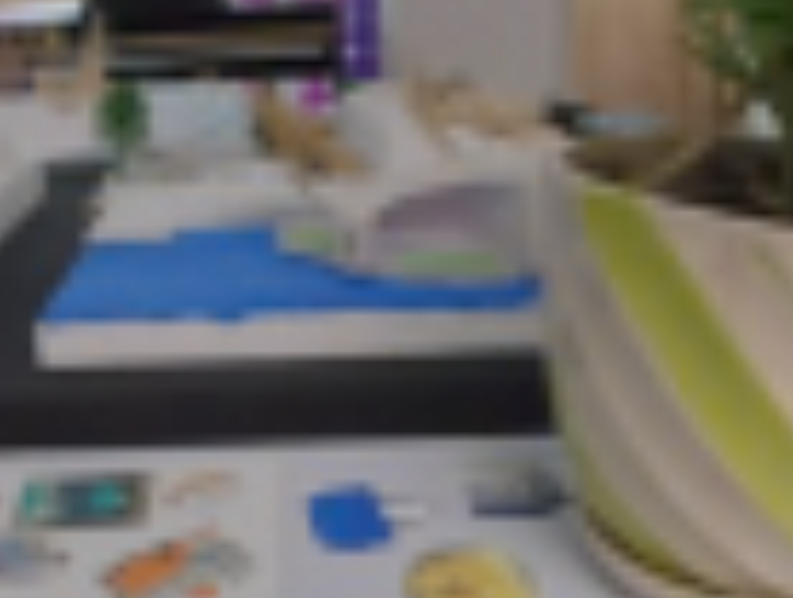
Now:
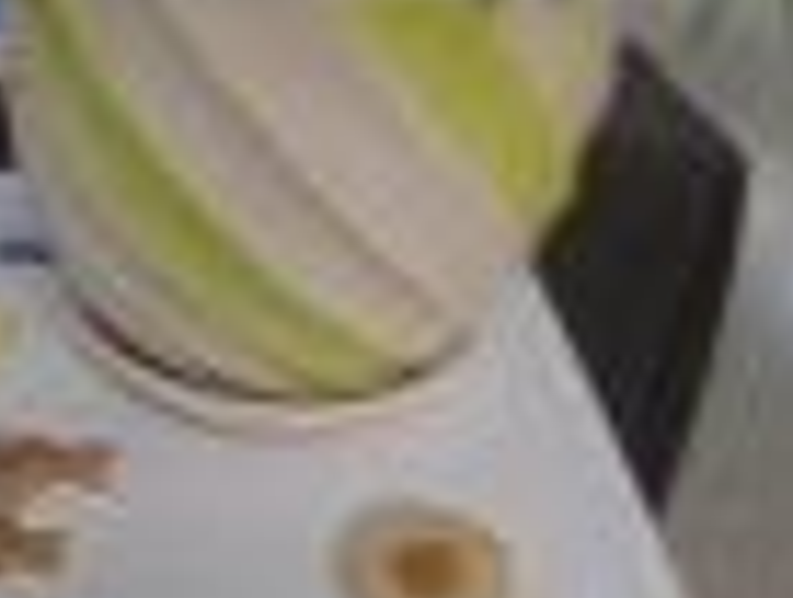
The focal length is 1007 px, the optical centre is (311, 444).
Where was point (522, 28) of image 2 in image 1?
out of view
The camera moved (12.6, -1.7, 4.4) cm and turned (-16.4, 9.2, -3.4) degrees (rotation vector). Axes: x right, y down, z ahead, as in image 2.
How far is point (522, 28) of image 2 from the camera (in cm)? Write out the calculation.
In image 1: out of view, so can't triangulate
Depth: about 21.2 cm
